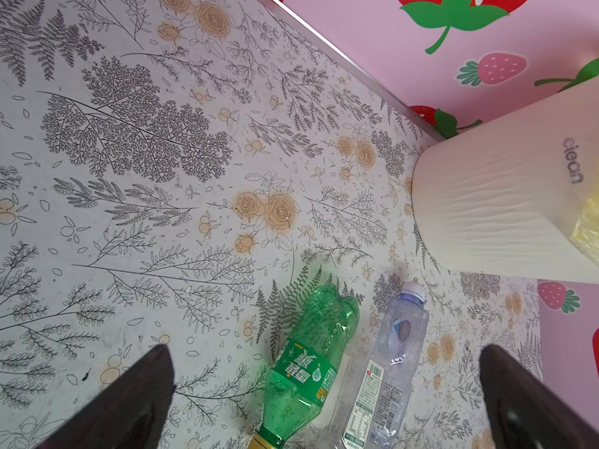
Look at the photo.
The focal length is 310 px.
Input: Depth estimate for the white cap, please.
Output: 44 cm
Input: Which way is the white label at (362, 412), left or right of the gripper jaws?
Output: right
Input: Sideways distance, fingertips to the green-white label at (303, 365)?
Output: left: 2 cm
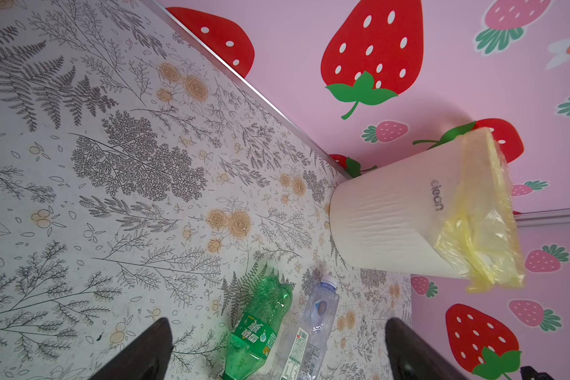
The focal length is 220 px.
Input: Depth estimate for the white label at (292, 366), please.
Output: 33 cm
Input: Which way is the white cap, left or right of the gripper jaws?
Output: right
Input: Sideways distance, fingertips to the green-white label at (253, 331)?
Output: left: 3 cm
